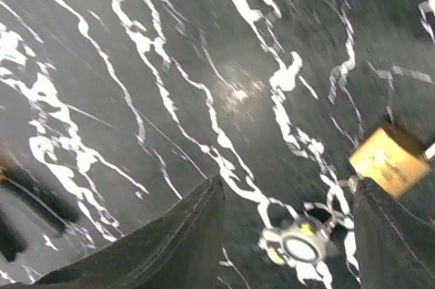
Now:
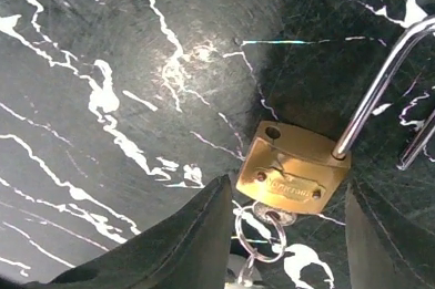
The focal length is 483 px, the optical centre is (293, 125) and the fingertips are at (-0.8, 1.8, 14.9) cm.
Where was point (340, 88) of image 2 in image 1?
out of view
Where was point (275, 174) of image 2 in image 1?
[381, 160]
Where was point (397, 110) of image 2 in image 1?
out of view
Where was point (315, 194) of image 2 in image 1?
[403, 181]
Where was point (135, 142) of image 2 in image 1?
[289, 115]
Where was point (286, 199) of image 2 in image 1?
[383, 179]
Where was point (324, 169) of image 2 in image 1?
[413, 166]
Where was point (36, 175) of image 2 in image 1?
[201, 119]
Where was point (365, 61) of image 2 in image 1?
out of view
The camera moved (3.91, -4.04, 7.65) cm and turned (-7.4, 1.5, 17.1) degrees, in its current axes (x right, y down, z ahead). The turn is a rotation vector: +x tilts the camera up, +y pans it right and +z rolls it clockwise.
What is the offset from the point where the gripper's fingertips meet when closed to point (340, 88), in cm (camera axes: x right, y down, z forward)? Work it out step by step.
Match in image 1: out of view, so can't triangulate
Estimated depth ≈ 13.7 cm
Right of the camera = (x − centre x) × depth / focal length = (340 − 293) × 13.7 / 483 = 1.3 cm
Down from the camera = (y − centre y) × depth / focal length = (88 − 125) × 13.7 / 483 = -1.0 cm
From the fingertips = (right, down, depth) − fingertips = (1.3, -1.0, 13.7) − (-0.8, 1.8, 14.9) = (2.1, -2.8, -1.2) cm
Would closing now pinch that exact spot? no
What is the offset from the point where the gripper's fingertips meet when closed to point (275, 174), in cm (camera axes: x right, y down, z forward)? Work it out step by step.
Match in image 1: (381, 160)
Lens distortion: small
Without the rotation = (381, 160) rotated by (7.4, -1.5, -17.1) degrees = (365, 73)
Parallax in y = 73 − 174 = -101 px
Pixels from centre = 73 − 125 = -52 px
Depth = (focal length × move down − pixels from centre × move ahead) / parallax = (483 × (-4.04) − (-52) × 7.65) / (-101) = (-1951.32 − (-397.8)) / (-101) = -1553.52 / (-101) = 15.4 cm
Right of the camera = (x − centre x) × depth / focal length = (275 − 293) × 15.4 / 483 = -0.6 cm
Down from the camera = (y − centre y) × depth / focal length = (174 − 125) × 15.4 / 483 = 1.6 cm
From the fingertips = (right, down, depth) − fingertips = (-0.6, 1.6, 15.4) − (-0.8, 1.8, 14.9) = (0.2, -0.2, 0.5) cm
Would closing now pinch that exact spot? yes
